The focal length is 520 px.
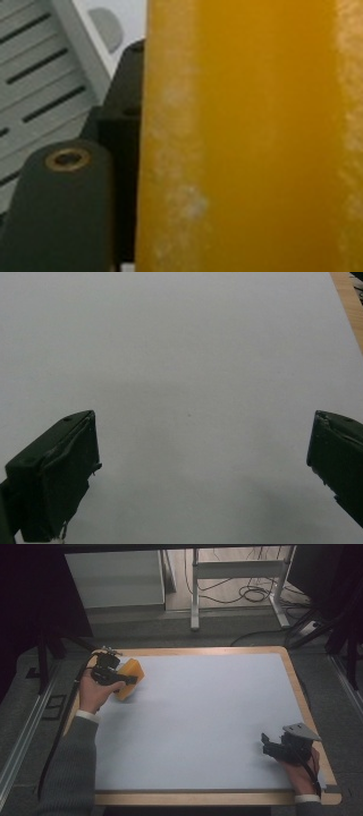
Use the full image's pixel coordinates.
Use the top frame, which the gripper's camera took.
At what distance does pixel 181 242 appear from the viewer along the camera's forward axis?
0.070 metres

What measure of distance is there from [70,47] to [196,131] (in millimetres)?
131

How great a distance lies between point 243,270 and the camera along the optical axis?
0.068m

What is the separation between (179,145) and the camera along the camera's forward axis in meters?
0.072

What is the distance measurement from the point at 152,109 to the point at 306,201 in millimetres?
25

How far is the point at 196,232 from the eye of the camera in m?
0.069

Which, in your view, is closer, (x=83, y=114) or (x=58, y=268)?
(x=58, y=268)

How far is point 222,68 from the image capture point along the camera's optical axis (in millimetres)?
72

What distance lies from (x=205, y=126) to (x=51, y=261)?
0.026 m

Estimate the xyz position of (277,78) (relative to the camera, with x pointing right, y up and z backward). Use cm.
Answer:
(1.3, 0.8, -7.1)

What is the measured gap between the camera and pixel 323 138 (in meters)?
0.069

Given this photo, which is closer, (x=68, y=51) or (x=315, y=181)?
(x=315, y=181)

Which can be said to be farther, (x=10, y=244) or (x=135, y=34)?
(x=135, y=34)

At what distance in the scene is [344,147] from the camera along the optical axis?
69 millimetres

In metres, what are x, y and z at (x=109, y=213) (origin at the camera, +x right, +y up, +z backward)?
(-0.009, -0.010, -0.070)

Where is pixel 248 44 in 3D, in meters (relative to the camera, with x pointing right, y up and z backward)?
(0.010, 0.013, -0.072)

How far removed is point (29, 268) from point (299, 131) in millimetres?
37

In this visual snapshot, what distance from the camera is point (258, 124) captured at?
70mm

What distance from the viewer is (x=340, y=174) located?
0.069 metres

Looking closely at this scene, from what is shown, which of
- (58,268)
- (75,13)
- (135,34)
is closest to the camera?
(58,268)

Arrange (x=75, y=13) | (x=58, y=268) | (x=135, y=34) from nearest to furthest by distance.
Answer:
(x=58, y=268) < (x=75, y=13) < (x=135, y=34)

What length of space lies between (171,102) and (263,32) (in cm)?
1.6
